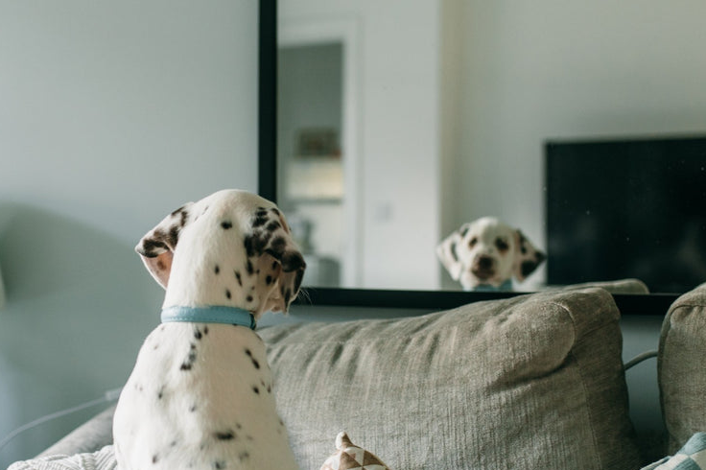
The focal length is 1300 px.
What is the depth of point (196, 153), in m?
1.930
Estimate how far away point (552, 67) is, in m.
1.685
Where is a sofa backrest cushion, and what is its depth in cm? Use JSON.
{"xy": [469, 407], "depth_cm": 146.2}
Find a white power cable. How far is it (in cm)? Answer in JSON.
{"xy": [41, 420], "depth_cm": 205.5}
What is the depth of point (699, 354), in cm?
142.1
